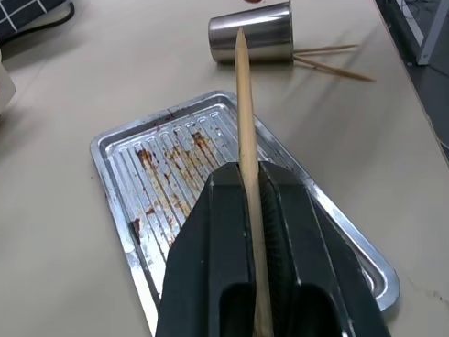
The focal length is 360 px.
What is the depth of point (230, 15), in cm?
36.5
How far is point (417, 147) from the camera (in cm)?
27.4
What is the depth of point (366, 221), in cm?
23.0
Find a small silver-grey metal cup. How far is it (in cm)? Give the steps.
Position in the image: (266, 26)
Edges: (208, 35), (291, 31)
Apparent size = √((291 - 208)² + (35 - 31)²) = 83 px
Actual size ≈ 8.4 cm
Distance = focal length × actual size / apparent size = 360 × 8.4 / 83 = 36.4 cm
